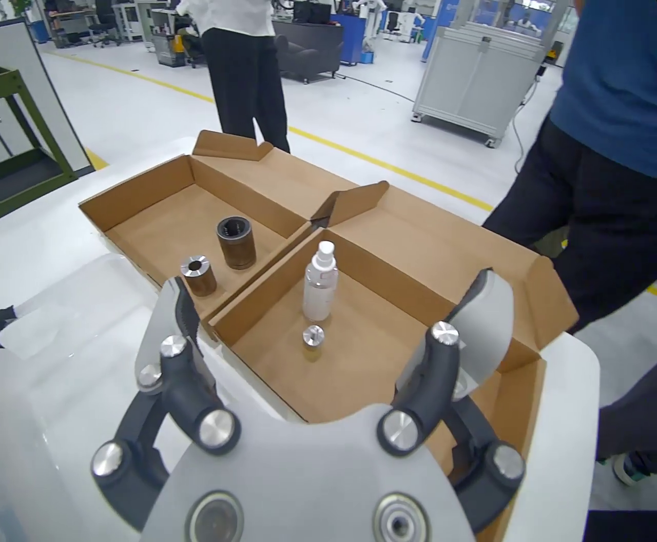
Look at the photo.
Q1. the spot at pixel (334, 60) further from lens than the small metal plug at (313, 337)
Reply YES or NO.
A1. YES

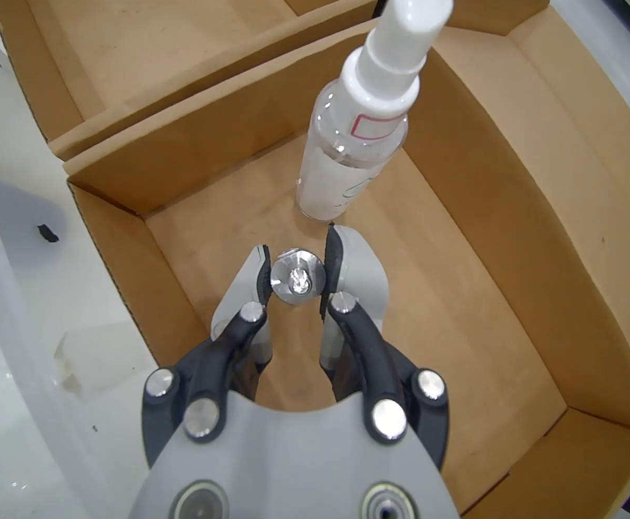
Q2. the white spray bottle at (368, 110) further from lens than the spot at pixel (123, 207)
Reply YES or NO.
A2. NO

